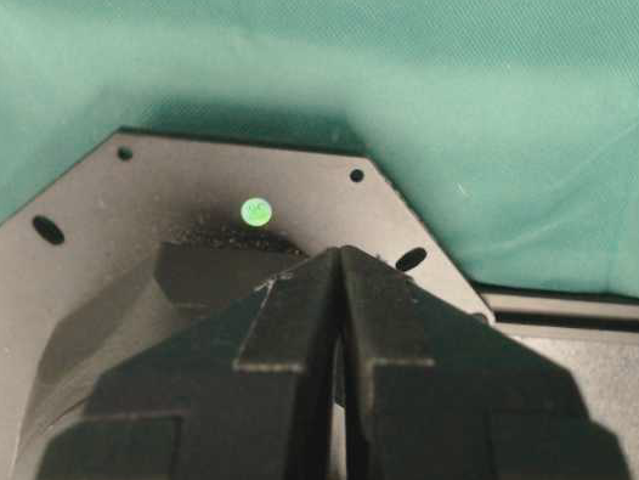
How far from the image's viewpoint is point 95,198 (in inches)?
10.61

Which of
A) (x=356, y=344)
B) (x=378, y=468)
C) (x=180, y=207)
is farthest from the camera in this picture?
(x=180, y=207)

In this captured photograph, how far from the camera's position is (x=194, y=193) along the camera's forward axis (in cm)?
27.2

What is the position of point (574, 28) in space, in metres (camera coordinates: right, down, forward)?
(0.091, -0.075, 0.278)

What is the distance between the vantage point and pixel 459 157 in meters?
0.295

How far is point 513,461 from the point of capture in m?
0.062

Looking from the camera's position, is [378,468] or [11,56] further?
[11,56]

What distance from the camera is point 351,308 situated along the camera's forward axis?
96 millimetres

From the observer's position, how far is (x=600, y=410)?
1.107 feet

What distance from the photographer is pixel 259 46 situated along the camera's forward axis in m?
0.276

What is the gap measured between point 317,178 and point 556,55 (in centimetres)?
9.8

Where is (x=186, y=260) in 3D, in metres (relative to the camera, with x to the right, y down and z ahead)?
(-0.043, 0.007, 0.256)

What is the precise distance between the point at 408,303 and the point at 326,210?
185 millimetres

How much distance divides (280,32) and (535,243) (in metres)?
0.129

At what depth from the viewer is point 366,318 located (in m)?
0.089

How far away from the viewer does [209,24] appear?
10.74 inches

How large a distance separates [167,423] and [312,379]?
0.063ft

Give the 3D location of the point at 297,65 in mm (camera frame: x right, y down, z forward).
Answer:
(-8, -62, 279)

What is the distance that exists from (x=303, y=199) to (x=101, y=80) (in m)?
0.082

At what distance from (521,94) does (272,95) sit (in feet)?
0.298

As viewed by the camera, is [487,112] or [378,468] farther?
[487,112]

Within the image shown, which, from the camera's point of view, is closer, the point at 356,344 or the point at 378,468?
the point at 378,468

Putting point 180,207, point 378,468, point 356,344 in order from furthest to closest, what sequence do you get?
point 180,207
point 356,344
point 378,468
